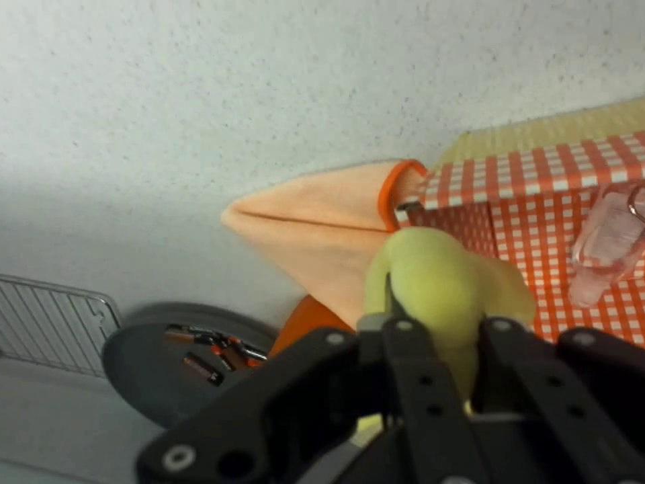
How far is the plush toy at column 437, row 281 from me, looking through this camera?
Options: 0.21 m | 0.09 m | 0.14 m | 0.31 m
0.14 m
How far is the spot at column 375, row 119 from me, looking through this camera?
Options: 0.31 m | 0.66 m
0.31 m
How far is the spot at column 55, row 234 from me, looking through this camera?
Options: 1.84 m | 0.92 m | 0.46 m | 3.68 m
0.46 m
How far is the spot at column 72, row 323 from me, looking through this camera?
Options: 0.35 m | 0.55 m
0.55 m
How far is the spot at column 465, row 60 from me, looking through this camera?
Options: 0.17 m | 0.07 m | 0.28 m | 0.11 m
0.28 m
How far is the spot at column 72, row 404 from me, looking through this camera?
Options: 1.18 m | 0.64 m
0.64 m
